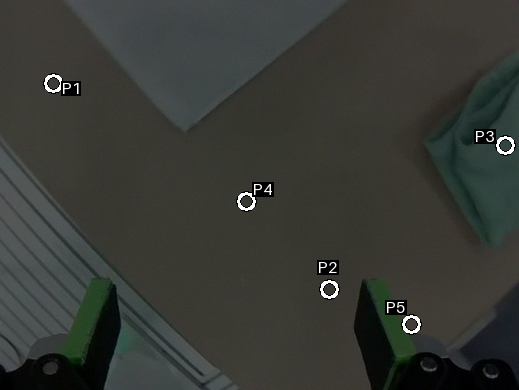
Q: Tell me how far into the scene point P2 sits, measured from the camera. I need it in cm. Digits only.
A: 50.3
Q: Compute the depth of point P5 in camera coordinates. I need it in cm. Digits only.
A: 52.8
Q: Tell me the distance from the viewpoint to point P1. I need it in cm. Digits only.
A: 42.1
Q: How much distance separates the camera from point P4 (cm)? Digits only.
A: 46.8
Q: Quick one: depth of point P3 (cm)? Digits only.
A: 43.0
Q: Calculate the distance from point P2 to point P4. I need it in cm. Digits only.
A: 15.0
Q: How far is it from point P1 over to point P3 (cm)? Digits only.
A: 51.3
